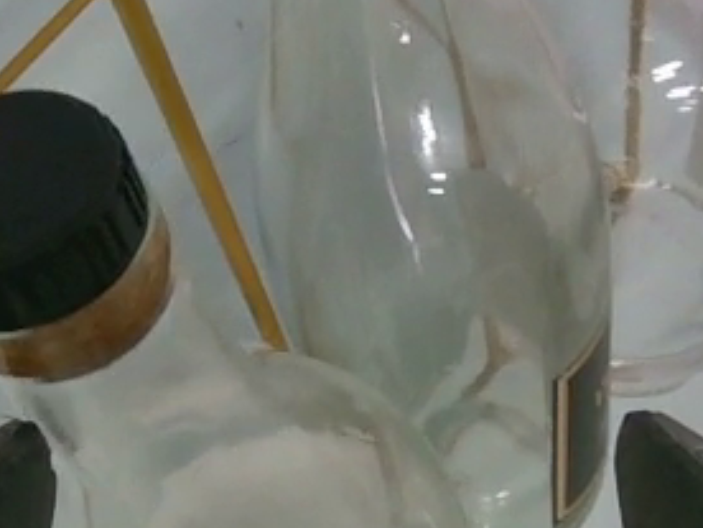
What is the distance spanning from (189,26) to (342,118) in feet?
0.600

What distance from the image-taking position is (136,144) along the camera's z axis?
0.355 meters

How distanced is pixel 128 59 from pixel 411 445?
0.659 feet

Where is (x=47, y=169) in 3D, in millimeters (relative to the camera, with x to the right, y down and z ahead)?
(-33, -10, 120)

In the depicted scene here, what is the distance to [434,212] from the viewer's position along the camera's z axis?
0.718 ft

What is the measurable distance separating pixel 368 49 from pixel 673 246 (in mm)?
157

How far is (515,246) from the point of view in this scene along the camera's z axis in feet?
0.762

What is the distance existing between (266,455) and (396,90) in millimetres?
71

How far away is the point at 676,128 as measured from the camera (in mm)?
292

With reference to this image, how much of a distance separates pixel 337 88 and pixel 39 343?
95 mm

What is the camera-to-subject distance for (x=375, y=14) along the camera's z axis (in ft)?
0.631

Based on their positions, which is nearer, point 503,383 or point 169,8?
point 503,383

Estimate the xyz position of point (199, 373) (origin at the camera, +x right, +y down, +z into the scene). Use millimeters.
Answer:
(-20, 15, 147)

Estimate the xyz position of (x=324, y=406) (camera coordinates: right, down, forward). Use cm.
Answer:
(-0.5, 2.5, 19.0)

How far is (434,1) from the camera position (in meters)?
0.195

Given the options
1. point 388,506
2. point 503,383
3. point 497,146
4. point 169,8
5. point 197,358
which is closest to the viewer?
point 197,358

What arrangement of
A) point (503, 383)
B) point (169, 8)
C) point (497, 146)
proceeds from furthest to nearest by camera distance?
point (169, 8)
point (503, 383)
point (497, 146)

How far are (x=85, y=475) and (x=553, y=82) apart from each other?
0.124m

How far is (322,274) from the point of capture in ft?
0.721

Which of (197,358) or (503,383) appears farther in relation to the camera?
(503,383)

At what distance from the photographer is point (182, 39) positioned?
368 millimetres

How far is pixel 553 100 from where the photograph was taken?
0.223 meters

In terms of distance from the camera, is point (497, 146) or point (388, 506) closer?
point (388, 506)
